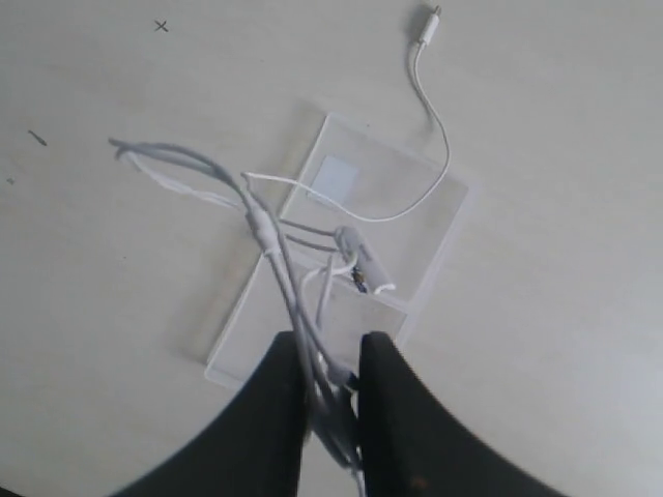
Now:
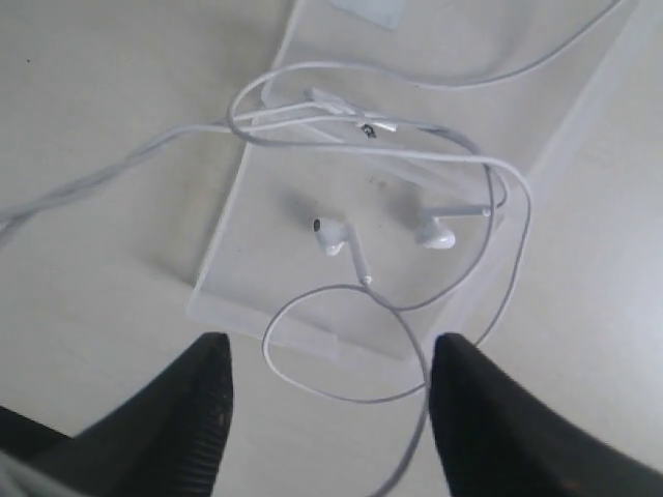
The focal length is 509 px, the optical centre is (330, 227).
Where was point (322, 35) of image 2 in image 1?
[289, 217]
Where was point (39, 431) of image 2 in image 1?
out of view
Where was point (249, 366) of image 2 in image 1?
hidden
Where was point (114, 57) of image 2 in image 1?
[175, 245]
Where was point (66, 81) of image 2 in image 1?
[147, 262]
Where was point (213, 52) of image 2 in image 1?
[231, 234]
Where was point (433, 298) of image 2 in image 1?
hidden
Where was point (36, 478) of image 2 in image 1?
on the gripper
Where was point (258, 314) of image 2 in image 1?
hidden
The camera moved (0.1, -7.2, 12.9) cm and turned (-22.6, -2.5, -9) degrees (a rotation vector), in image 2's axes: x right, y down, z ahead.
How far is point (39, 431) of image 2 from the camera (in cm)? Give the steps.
Match in image 1: out of view, so can't triangulate
Depth: about 27.4 cm
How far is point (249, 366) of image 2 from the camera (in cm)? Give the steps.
Match in image 1: hidden, so can't triangulate
Depth: about 25.2 cm
